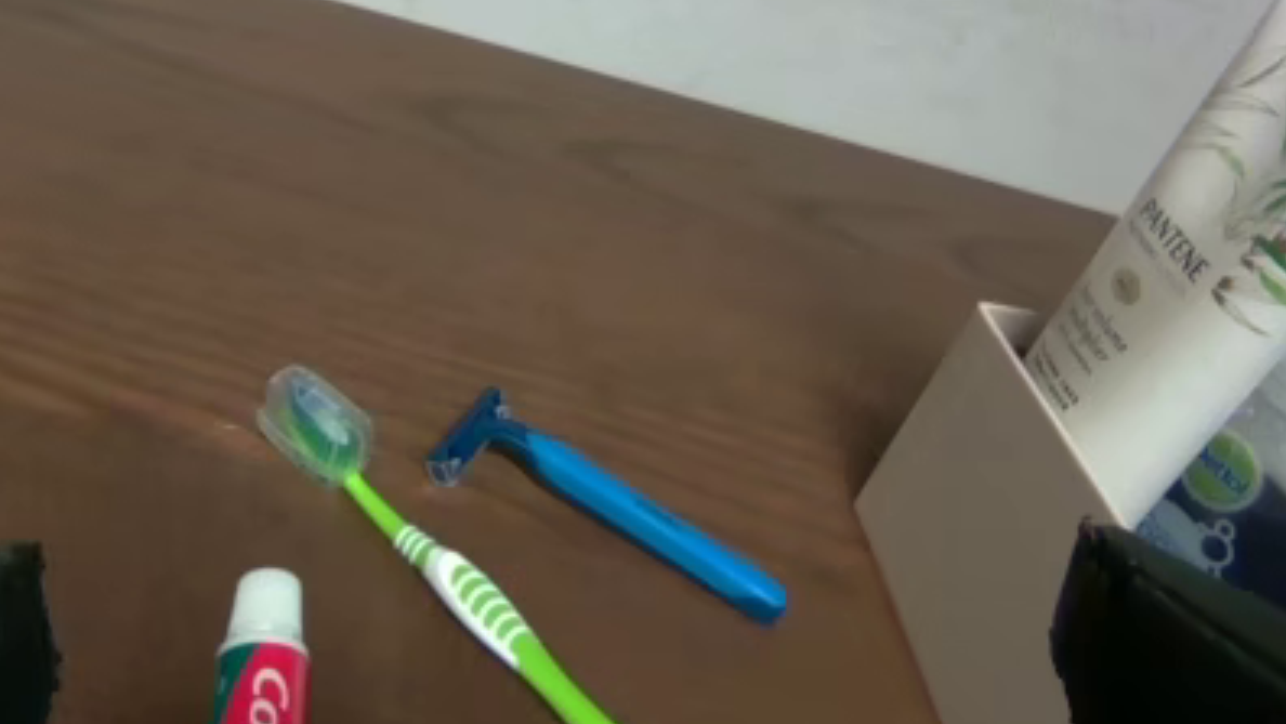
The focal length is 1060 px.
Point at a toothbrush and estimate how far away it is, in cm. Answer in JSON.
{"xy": [313, 423], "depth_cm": 31.5}
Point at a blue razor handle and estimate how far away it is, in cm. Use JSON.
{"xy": [573, 475], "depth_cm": 32.6}
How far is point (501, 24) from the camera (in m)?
0.61
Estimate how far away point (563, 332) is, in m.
0.41
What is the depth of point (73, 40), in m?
0.49
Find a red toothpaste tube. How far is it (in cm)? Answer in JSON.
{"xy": [261, 657], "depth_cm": 23.9}
